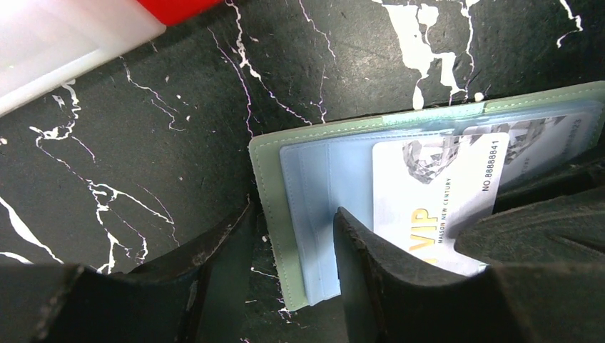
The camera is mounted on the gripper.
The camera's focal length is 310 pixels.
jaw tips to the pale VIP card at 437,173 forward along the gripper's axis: 0.007 m.
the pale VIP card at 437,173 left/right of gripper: Right.
